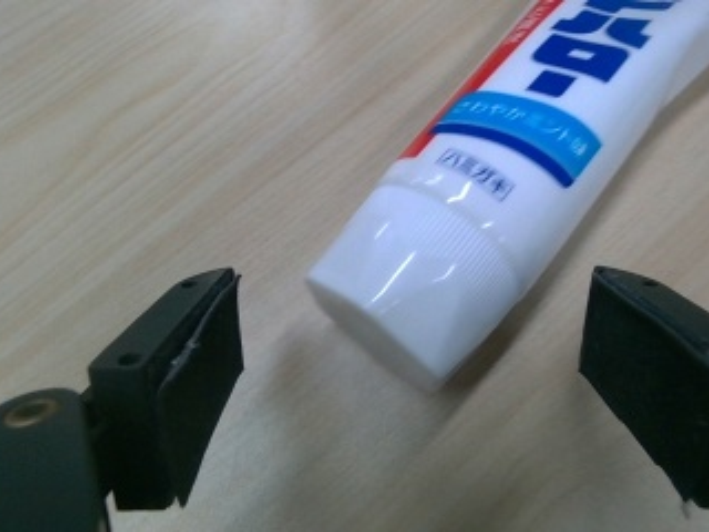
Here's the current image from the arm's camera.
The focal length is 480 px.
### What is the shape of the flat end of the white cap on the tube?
Round

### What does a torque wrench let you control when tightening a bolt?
It lets you control how much turning force is applied to the bolt.

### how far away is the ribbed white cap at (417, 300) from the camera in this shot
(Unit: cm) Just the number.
9.1

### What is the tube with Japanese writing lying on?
A light wooden surface

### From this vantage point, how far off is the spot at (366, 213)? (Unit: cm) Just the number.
9.8

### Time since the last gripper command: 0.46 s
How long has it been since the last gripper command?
0.46 s

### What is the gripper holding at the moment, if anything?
Nothing

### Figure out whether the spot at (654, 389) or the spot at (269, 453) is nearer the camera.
spot at (654, 389)

